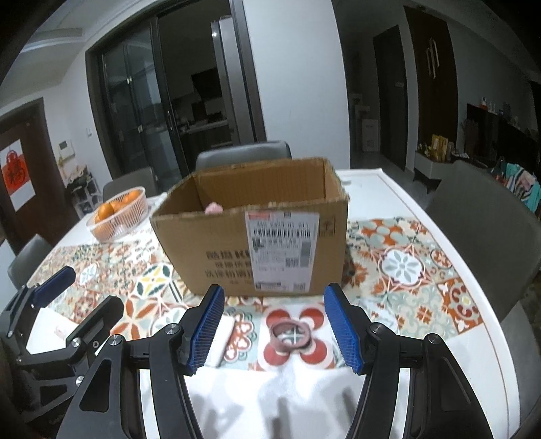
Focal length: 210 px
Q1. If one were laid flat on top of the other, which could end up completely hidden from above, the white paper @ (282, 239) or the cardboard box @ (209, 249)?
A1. The white paper

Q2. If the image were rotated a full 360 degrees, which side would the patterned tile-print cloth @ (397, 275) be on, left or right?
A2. Right

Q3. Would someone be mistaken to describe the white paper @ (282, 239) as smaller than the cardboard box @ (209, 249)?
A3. No

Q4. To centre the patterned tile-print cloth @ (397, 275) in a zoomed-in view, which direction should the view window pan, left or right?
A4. Right

